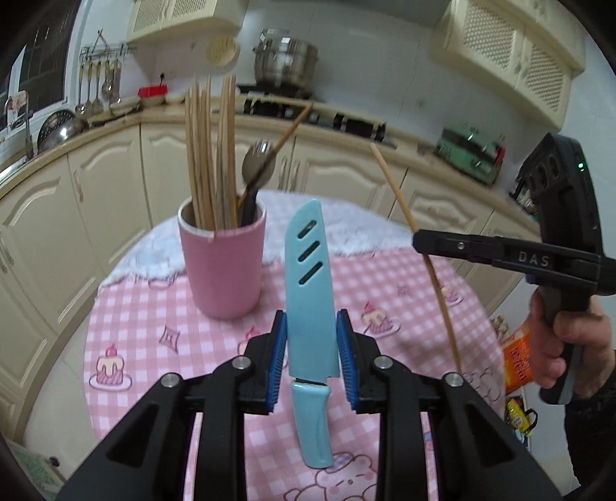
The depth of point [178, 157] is 88.0 centimetres.
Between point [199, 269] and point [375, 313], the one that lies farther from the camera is point [375, 313].
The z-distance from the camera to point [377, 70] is 93.6 centimetres.
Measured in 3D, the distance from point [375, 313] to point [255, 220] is 18.0 centimetres.
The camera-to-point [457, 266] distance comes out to 91.9 centimetres.
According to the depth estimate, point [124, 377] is 15.1 centimetres from the camera.
